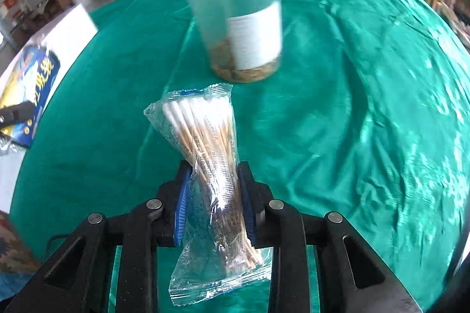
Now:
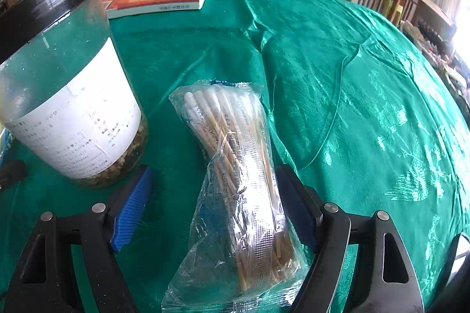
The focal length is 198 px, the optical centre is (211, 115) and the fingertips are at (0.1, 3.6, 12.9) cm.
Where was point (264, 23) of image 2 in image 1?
out of view
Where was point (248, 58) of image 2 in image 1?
[327, 20]
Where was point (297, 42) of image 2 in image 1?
[354, 12]
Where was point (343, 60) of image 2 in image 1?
[385, 25]
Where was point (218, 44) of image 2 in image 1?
[307, 11]
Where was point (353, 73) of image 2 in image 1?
[393, 35]
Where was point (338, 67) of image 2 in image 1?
[382, 29]
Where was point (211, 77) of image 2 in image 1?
[307, 29]
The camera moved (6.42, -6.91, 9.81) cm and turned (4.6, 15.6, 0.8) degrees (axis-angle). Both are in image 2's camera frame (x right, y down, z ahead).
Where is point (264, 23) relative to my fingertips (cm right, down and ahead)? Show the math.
Match in image 1: out of view, so can't triangulate
Estimated depth ≈ 24.4 cm
Right of the camera ≈ 7.2 cm
Down from the camera ≈ -12.6 cm
From the fingertips = (right, down, depth) − fingertips = (7.2, -12.6, 24.4) − (0.1, 3.6, 12.9) = (7.1, -16.2, 11.5) cm
If I closed now, would that point be between the fingertips? no
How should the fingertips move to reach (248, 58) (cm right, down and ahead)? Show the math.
Match in image 1: (327, 20)
Lens distortion: too large to triangulate
Estimated depth ≈ 19.0 cm
Right of the camera ≈ 3.6 cm
Down from the camera ≈ -5.7 cm
From the fingertips = (right, down, depth) − fingertips = (3.6, -5.7, 19.0) − (0.1, 3.6, 12.9) = (3.5, -9.3, 6.1) cm
If I closed now, would that point be between the fingertips? no
